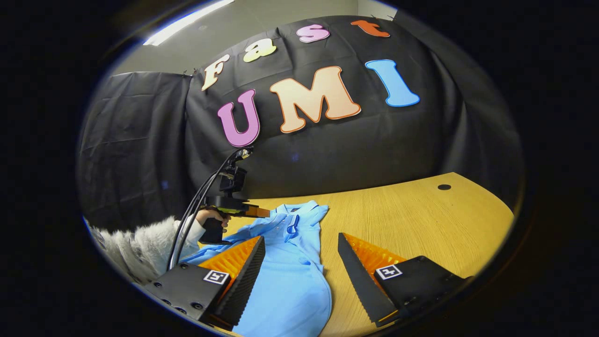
The photo places the shirt at 290,281 at a depth of 21 cm.
The distance between the lens and the point at 222,93 is 69 cm.
The estimated distance from the point at 325,72 to the shirt at 290,281 is 83 cm.
Between the point at 293,108 and the point at 294,285, the one that comes first in depth is the point at 294,285.
Along the camera's viewing axis, the point at 360,271 is 8 cm out.
